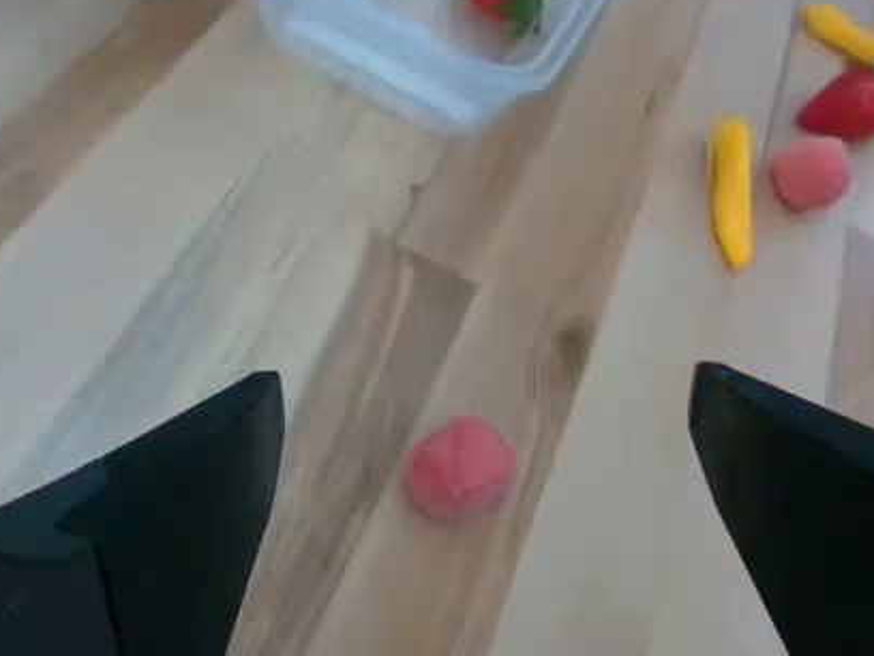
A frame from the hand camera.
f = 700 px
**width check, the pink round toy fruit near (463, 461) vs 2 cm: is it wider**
Yes

